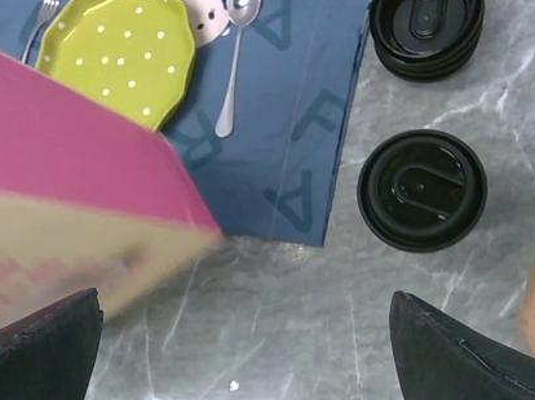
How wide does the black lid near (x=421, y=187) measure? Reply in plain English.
The span of the black lid near (x=421, y=187) from edge to edge is 3.4 in.
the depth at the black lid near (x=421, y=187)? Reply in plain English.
Measured from the camera, the black lid near (x=421, y=187) is 13.8 in away.
